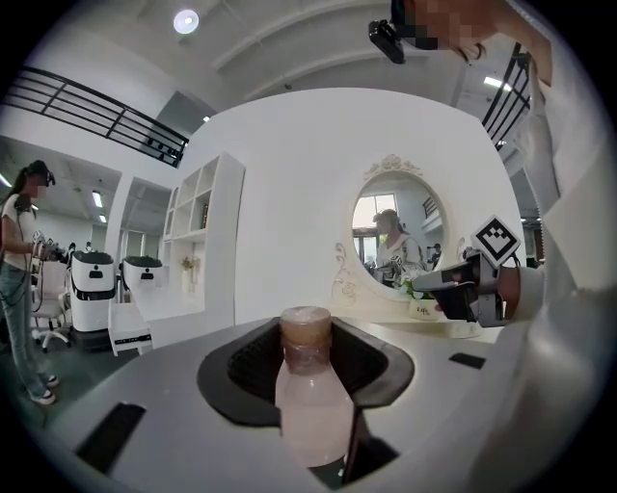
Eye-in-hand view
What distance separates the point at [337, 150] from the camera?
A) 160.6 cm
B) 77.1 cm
B) 77.1 cm
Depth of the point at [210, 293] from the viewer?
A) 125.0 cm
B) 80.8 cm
B) 80.8 cm
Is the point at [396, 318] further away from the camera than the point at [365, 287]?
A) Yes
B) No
B) No
